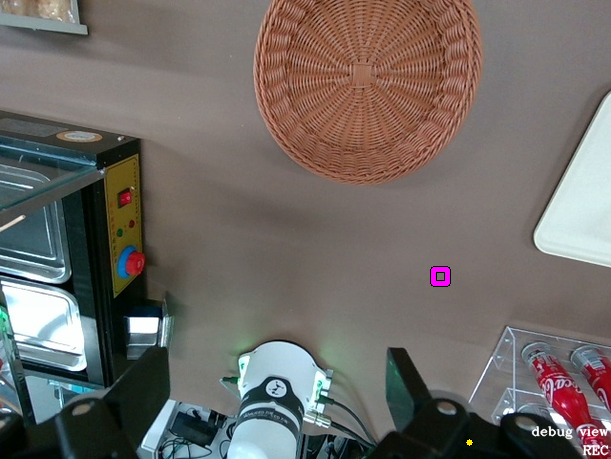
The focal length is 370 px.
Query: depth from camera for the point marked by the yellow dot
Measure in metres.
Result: 0.098 metres or so.
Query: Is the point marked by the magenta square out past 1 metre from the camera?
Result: No
